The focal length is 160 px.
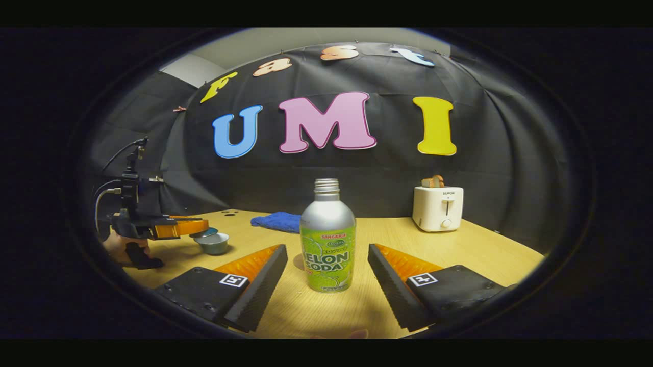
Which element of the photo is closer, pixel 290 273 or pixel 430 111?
pixel 290 273

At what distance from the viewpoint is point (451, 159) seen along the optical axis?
0.445 m

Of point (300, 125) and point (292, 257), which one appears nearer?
point (292, 257)

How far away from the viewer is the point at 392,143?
1.615 ft

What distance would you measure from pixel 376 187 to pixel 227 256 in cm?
54.1

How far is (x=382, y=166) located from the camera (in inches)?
20.82

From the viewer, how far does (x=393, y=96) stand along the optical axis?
423mm

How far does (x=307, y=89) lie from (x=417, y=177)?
23.14 inches

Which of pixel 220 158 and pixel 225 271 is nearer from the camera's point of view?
pixel 225 271

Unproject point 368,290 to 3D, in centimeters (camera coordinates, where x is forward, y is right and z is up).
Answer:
(18.7, 6.4, -16.6)

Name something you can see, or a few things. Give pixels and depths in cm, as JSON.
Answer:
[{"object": "open grey teacup", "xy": [213, 243], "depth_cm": 24.3}]

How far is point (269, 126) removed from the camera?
0.543 metres

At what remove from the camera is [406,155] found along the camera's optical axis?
495 mm

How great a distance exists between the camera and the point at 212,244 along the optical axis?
0.792ft

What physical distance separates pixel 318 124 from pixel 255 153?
0.308 meters

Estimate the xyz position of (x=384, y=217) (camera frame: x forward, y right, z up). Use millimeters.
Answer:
(596, 237, -100)

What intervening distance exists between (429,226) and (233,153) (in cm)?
84.1

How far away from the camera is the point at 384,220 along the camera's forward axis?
0.554 m
